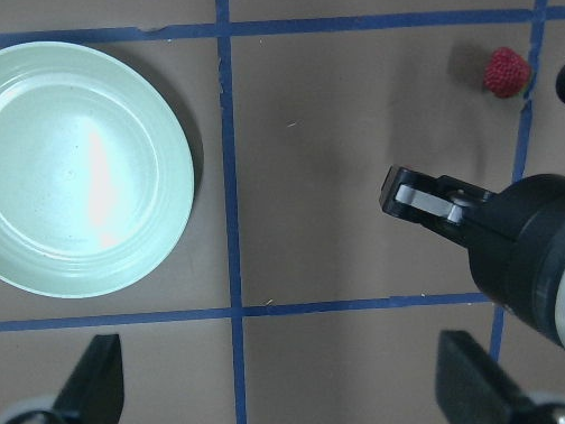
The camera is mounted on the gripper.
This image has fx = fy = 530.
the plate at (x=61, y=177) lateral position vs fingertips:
left 16.1 cm
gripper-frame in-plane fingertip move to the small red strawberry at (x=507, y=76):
right 17.8 cm, up 9.2 cm
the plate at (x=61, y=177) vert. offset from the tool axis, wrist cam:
up 1.5 cm
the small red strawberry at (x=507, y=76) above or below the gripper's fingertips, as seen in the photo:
above
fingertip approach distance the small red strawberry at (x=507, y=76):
25.3 cm
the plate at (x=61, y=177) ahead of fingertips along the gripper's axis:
26.4 cm
